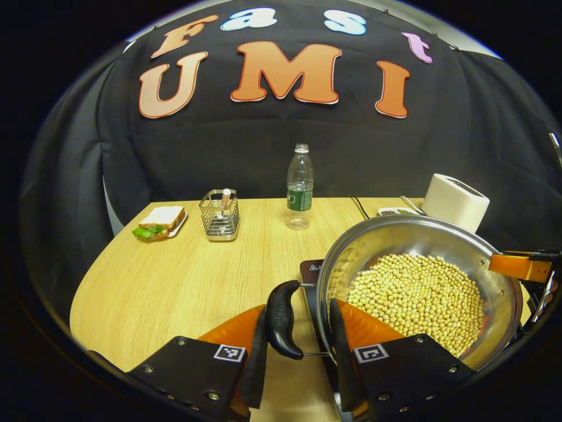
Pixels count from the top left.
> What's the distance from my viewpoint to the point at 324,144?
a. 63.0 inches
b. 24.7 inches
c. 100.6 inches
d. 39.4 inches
b
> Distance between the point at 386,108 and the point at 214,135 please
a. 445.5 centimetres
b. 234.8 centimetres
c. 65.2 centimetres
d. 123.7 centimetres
c
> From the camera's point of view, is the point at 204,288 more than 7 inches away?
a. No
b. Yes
b
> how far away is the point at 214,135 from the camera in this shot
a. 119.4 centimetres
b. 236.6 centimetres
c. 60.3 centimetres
c
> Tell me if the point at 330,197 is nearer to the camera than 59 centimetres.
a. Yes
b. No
b
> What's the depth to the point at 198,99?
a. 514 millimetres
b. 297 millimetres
a
